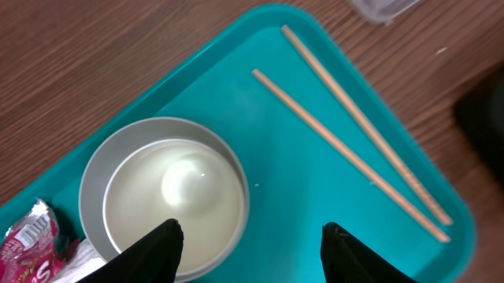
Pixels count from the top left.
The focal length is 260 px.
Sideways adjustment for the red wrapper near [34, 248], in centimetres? 17.4 cm to the left.
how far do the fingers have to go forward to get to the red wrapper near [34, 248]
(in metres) ~0.073 m.
